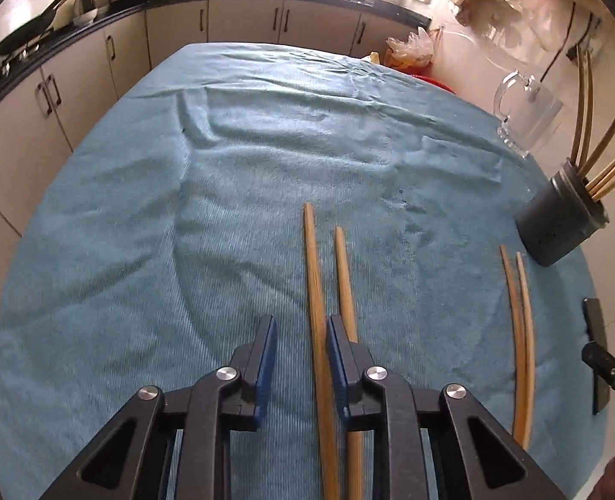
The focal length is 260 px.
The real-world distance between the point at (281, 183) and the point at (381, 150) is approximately 0.109 metres.
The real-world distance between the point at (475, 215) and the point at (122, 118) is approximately 0.363 metres.
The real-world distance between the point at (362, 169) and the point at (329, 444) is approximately 0.193 metres.
